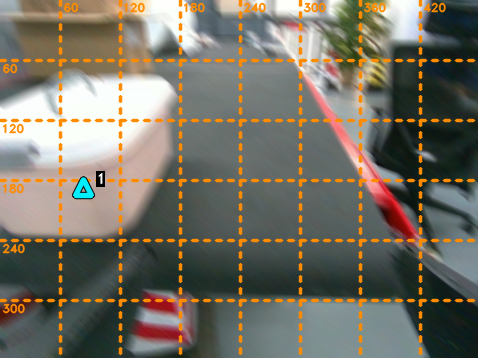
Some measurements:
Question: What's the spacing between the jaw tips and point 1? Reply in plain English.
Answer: 33 cm, roughly.

